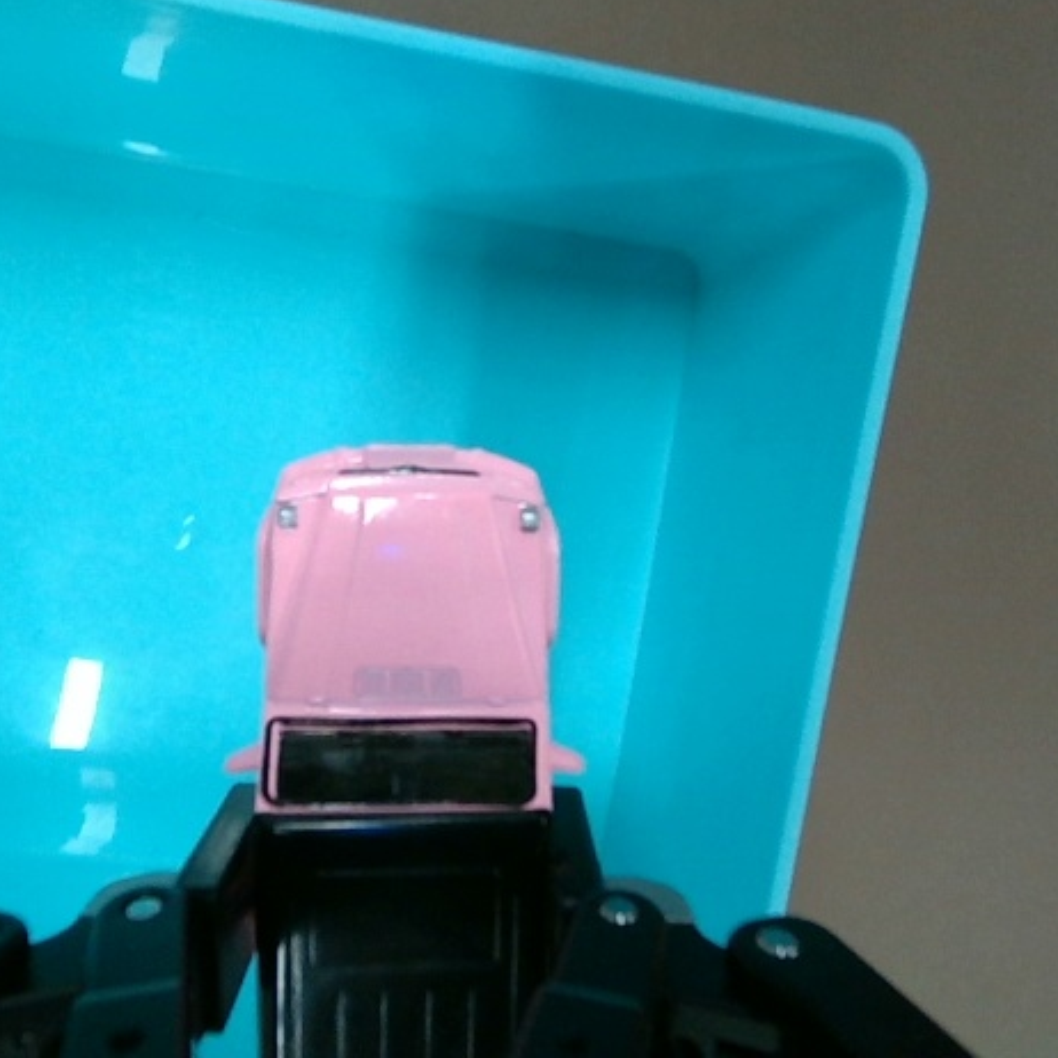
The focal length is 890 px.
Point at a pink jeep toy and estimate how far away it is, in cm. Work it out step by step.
Position in the image: (408, 559)
Edges: (405, 447), (405, 811)
Apparent size = 811 − 447 = 364 px
Real size ≈ 6.5 cm
Distance from the camera = focal length × real size / apparent size = 890 × 6.5 / 364 = 15.9 cm
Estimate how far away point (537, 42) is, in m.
0.28
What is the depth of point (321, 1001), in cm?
13.9
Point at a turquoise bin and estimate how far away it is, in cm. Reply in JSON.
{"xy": [99, 243], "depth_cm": 27.1}
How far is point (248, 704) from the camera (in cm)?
29.2
